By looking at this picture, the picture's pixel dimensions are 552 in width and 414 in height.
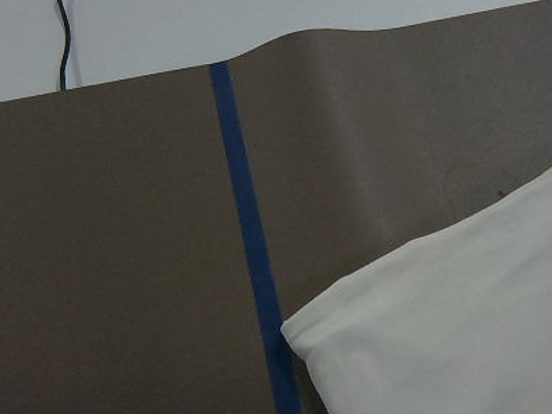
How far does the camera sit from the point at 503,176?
31.2 cm

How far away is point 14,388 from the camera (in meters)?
0.28

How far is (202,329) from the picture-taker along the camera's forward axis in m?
0.29

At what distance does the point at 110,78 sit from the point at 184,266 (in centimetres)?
24.4

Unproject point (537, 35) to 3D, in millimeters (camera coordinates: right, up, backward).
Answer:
(147, 97, -353)

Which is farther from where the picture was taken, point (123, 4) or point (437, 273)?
point (123, 4)

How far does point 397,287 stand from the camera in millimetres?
288

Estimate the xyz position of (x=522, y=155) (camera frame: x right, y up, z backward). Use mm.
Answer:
(124, 26, -317)

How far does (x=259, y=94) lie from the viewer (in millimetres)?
348

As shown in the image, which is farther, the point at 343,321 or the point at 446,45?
the point at 446,45

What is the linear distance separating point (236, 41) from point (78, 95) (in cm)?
18.0

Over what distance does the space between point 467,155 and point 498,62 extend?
0.215 ft

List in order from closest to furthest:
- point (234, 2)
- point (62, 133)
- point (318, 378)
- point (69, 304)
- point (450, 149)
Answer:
point (318, 378) < point (69, 304) < point (450, 149) < point (62, 133) < point (234, 2)

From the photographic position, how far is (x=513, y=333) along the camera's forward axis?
27.3 cm

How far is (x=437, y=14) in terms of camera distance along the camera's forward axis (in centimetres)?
50.6

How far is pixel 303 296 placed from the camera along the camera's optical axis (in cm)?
29.2

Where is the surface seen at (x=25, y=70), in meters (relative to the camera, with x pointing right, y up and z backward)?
(-0.187, 0.103, -0.508)

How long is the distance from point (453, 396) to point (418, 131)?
0.441ft

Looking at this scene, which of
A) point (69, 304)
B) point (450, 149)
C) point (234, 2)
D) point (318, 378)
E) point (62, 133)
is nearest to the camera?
point (318, 378)

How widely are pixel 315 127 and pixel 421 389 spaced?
0.14 meters

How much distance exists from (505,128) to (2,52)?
0.39m

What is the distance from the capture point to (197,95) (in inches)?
13.83

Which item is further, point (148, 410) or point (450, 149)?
point (450, 149)
